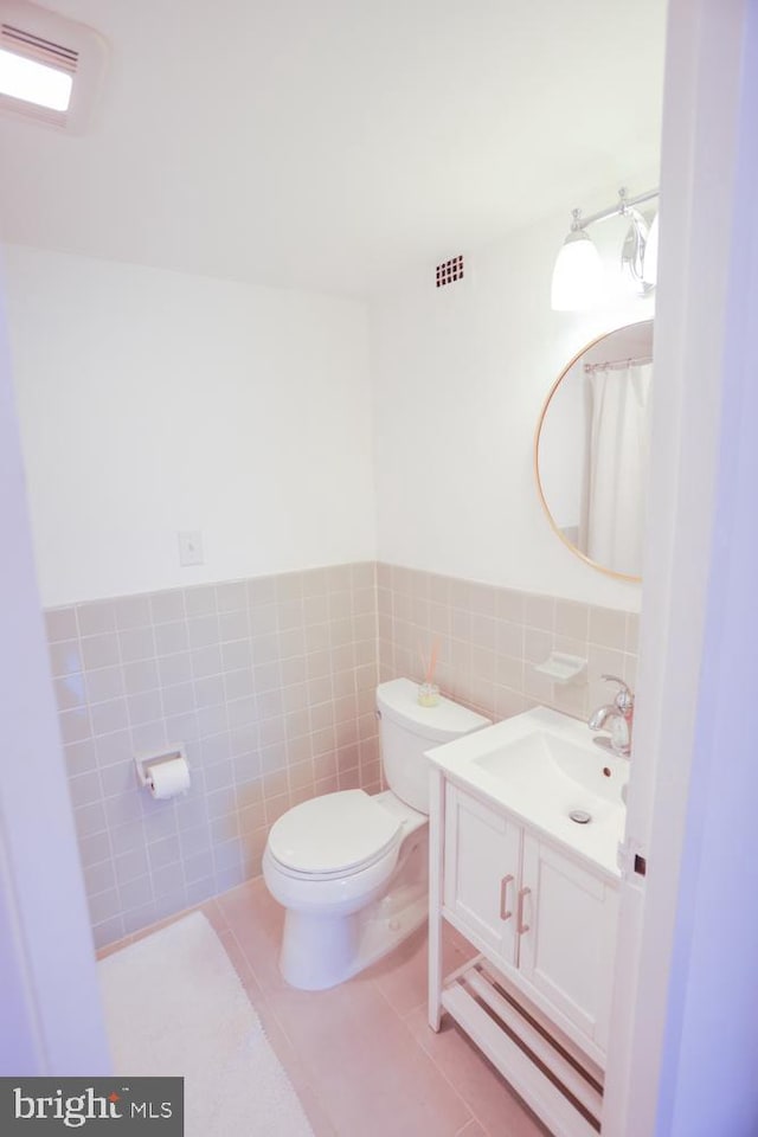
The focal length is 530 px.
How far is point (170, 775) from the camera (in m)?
1.765
